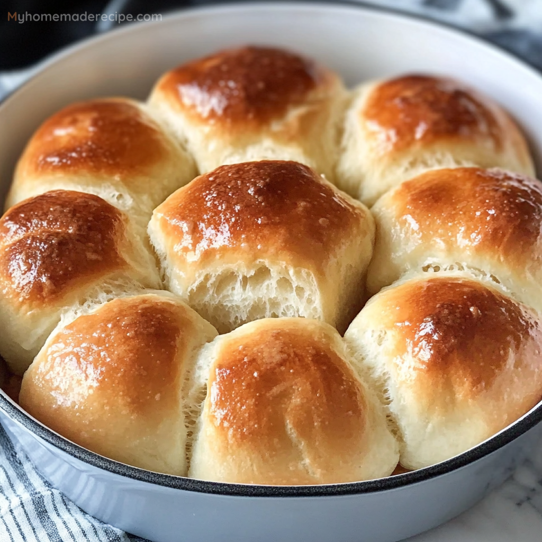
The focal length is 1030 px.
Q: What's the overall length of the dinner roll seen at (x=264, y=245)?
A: 3.1 inches
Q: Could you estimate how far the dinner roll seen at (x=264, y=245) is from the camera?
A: 14.2 inches
